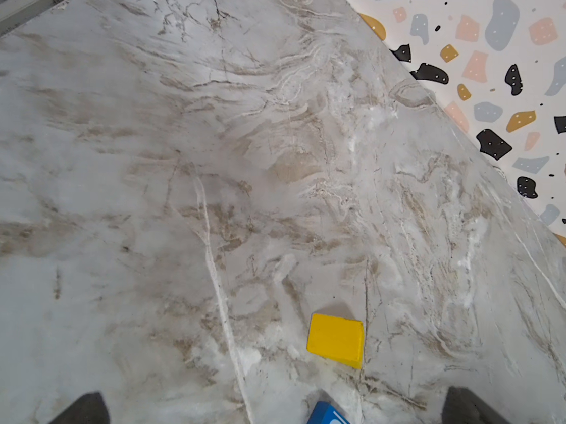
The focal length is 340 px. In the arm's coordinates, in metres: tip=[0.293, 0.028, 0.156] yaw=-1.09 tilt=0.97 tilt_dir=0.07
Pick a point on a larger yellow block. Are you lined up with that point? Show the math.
Larger yellow block: at (336, 335)
Going straight down, the gripper lands at: (155, 391)
Error right in the picture ≈ 0.132 m
Error up in the picture ≈ 0.035 m
Picture right, in the arm's axes = (cos(yaw), sin(yaw)) = (cos(-1.09), sin(-1.09)) = (0.462, -0.887)
Picture up, in the arm's axes = (-sin(yaw), cos(yaw)) = (0.887, 0.462)
Move = error right × picture right + error up × picture up = 0.132 × (0.462, -0.887) + 0.035 × (0.887, 0.462) = (0.092, -0.101) m
Goal = tip + move = (0.293, 0.028) + (0.092, -0.101) = (0.385, -0.073) m
Distance to move = √(0.092² + (-0.101)²) = 0.137 m
Lined up (within 0.02 m)? 0.137 ≥ 0.02, so no
